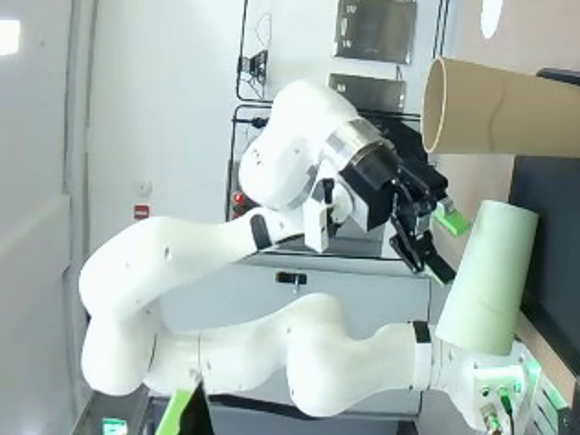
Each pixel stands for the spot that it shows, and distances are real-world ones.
As the crow flies, the point at (55, 281) to the point at (481, 0) is 3.78 m.
Of the point at (259, 410) and the point at (481, 0), the camera is closer to the point at (481, 0).
From the lens, the point at (213, 173) is about 4.46 m away.
From the lens, the point at (377, 65) is about 4.23 m away.
Of the point at (55, 281) and the point at (267, 413), the more distant from the viewpoint is the point at (267, 413).
The estimated distance from the point at (377, 65) to the point at (267, 413) is 2.77 m.
